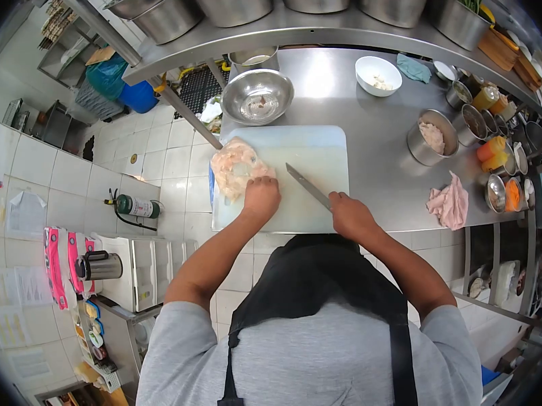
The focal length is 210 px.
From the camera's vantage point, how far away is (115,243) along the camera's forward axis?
0.86 meters

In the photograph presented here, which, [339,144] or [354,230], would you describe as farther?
[339,144]

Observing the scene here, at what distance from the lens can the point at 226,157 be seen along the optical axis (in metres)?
0.63

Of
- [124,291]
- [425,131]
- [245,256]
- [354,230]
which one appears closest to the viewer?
[354,230]

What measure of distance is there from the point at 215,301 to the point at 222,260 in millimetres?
1286

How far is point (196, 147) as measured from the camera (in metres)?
1.68

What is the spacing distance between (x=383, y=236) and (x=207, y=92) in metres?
1.99

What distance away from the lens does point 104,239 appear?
87.2cm

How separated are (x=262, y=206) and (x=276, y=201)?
0.145 feet

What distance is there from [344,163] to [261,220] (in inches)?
11.90

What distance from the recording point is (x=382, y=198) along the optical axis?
592mm

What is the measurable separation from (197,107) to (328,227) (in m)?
1.75

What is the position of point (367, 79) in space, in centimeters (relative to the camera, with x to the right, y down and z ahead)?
(37.0, -46.7, 62.7)

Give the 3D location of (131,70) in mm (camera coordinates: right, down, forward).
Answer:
(-255, -242, 257)

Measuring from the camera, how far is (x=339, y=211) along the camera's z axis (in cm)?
44.2

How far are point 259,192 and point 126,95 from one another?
212.3 centimetres

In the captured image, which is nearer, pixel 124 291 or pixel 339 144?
pixel 339 144

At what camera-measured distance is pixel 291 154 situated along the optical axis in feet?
2.03

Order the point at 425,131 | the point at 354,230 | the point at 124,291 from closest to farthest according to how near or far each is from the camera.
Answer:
1. the point at 354,230
2. the point at 425,131
3. the point at 124,291

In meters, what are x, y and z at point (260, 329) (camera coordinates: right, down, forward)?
(-0.013, 0.158, 0.225)

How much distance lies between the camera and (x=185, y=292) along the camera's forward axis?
0.32 m

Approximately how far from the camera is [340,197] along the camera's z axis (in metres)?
0.48
